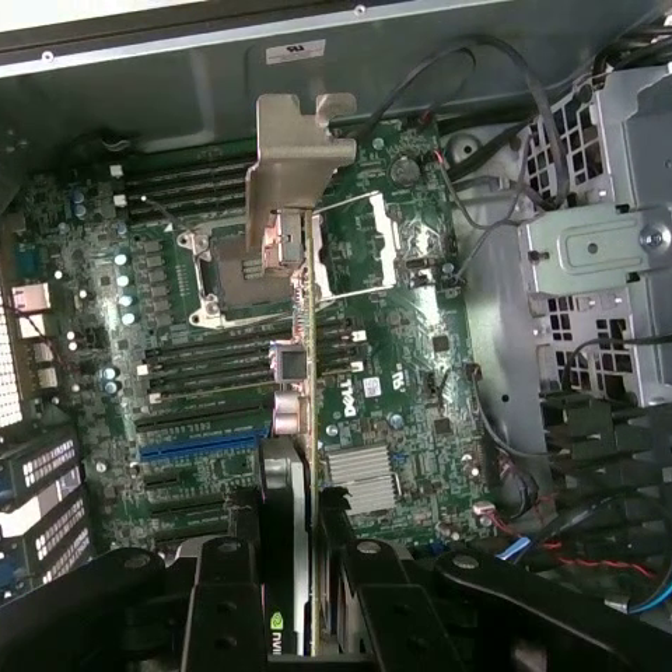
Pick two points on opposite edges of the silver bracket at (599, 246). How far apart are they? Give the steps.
Physical span ≈ 4.9 cm
Opposite edges: (594, 204), (605, 289)
Span in the image = √((605 − 594)² + (289 − 204)²) = 86 px
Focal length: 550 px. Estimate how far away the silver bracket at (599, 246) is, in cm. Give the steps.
Distance from the camera = focal length × physical span / span in the image = 550 × 4.9 / 86 = 31.3 cm
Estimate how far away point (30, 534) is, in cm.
28.9
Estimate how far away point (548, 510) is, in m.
0.392
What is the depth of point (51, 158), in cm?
36.7
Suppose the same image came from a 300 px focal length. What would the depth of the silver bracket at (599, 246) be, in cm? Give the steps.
Distance from the camera = focal length × physical span / span in the image = 300 × 4.9 / 86 = 17.1 cm
